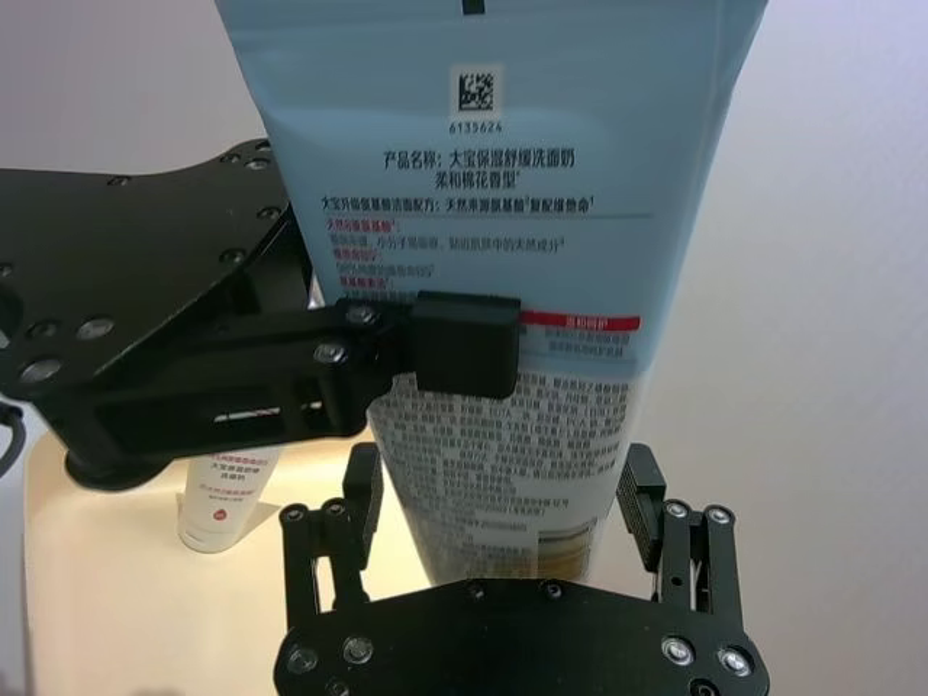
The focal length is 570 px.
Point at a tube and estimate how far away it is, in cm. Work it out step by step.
Pixel: (226, 482)
Edges: (187, 474), (254, 506)
Size in pixels = sqrt((254 - 187)**2 + (506 - 474)**2) = 74 px
Real size ~ 5.2 cm
Depth = focal length * real size / size in pixels = 570 * 5.2 / 74 = 40.1 cm
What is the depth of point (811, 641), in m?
0.329
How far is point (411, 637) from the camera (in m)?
0.111
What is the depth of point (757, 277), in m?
0.359
